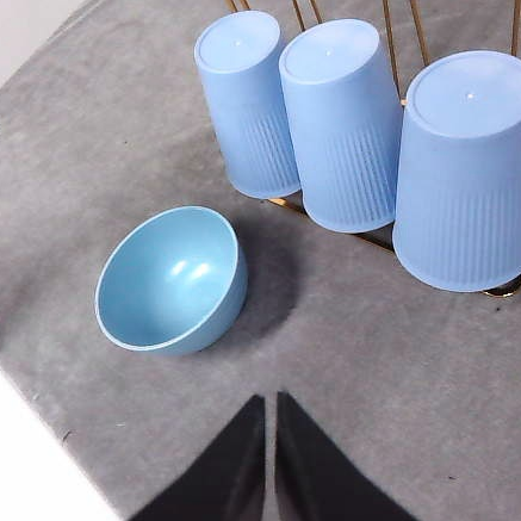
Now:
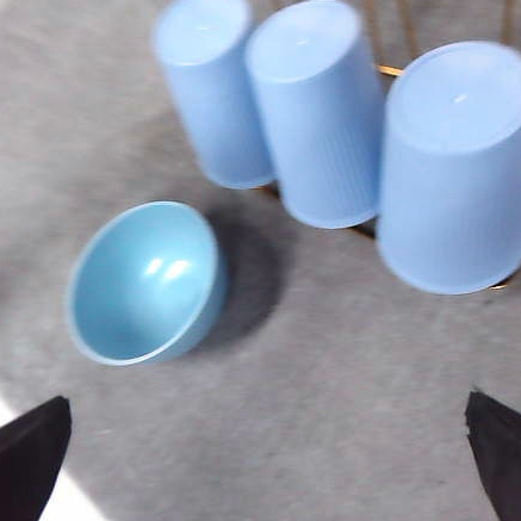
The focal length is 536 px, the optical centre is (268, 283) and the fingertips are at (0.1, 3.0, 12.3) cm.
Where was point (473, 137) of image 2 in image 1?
[482, 126]
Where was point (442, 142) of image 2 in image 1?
[453, 130]
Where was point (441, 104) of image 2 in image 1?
[453, 99]
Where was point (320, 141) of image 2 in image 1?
[340, 141]
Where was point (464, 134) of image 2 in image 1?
[473, 123]
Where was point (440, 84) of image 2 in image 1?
[452, 83]
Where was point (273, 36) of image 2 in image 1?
[302, 47]
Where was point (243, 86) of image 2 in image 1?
[272, 97]
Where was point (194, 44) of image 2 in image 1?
[230, 55]
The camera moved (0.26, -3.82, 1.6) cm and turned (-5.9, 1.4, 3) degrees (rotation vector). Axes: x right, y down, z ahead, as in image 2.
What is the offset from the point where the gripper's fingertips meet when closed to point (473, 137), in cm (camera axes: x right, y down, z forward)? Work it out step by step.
Match in image 1: (482, 126)
Lens distortion: small
Corrected for the turn = (482, 126) rotated by (5.9, -1.4, -3) degrees = (464, 55)
Parallax in y = 55 - 137 = -82 px
Pixels from centre = 55 - 283 = -228 px
Depth = (focal length * move down - pixels from centre * move ahead) / parallax = (536 * (-3.82) - (-228) * 1.6) / (-82) = (-2047.52 - (-364.8)) / (-82) = -1682.72 / (-82) = 20.5 cm
Right of the camera = (x - centre x) * depth / focal length = (473 - 268) * 20.5 / 536 = 7.8 cm
Down from the camera = (y - centre y) * depth / focal length = (137 - 283) * 20.5 / 536 = -5.6 cm
Offset = (right, down, depth) - fingertips = (7.8, -5.6, 20.5) - (0.1, 3.0, 12.3) = (7.7, -8.6, 8.2) cm
Is that point where the fingertips would close? no
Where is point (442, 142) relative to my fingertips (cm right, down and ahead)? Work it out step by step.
Match in image 1: (453, 130)
Lens distortion: small
Corrected for the turn = (453, 130) rotated by (5.9, -1.4, -3) degrees = (435, 60)
Parallax in y = 60 - 142 = -82 px
Pixels from centre = 60 - 283 = -223 px
Depth = (focal length * move down - pixels from centre * move ahead) / parallax = (536 * (-3.82) - (-223) * 1.6) / (-82) = (-2047.52 - (-356.8)) / (-82) = -1690.72 / (-82) = 20.6 cm
Right of the camera = (x - centre x) * depth / focal length = (442 - 268) * 20.6 / 536 = 6.7 cm
Down from the camera = (y - centre y) * depth / focal length = (142 - 283) * 20.6 / 536 = -5.4 cm
Offset = (right, down, depth) - fingertips = (6.7, -5.4, 20.6) - (0.1, 3.0, 12.3) = (6.6, -8.4, 8.3) cm
Is that point where the fingertips would close? no
